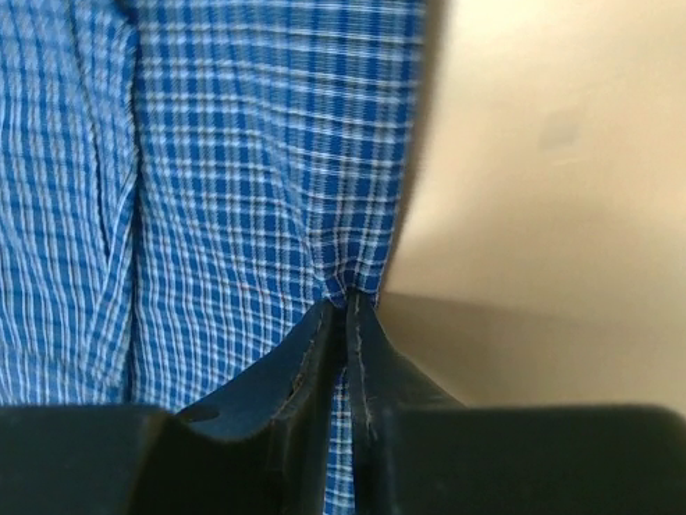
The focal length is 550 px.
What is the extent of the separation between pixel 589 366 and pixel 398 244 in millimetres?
54

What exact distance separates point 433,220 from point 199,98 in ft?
0.236

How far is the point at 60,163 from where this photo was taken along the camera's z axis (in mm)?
173

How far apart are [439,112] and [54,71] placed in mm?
117

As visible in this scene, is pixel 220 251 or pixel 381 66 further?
pixel 220 251

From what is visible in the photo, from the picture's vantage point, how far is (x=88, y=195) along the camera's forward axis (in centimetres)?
17.2

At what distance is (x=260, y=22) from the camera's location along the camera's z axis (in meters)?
0.132

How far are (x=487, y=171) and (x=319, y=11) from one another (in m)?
0.053

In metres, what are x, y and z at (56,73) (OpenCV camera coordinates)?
(-0.086, -0.055, 0.164)

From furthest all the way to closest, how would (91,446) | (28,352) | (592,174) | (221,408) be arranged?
(28,352) > (592,174) > (221,408) > (91,446)

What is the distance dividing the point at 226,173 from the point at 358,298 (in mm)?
50

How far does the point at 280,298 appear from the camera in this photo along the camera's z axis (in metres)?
0.156

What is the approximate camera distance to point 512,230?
12.6 cm

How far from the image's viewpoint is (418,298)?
142mm

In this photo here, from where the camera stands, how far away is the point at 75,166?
0.171m

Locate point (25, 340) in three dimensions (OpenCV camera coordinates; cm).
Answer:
(-11.6, 3.0, 20.4)

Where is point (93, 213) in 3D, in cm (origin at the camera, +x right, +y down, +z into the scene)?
(-7.8, -1.4, 17.4)

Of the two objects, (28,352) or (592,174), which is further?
(28,352)

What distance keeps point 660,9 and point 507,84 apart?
0.103 ft

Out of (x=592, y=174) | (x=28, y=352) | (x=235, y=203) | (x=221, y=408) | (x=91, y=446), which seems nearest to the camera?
(x=91, y=446)

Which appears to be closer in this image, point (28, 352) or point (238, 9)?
point (238, 9)

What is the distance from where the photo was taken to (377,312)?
148 millimetres

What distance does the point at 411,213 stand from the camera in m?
0.136
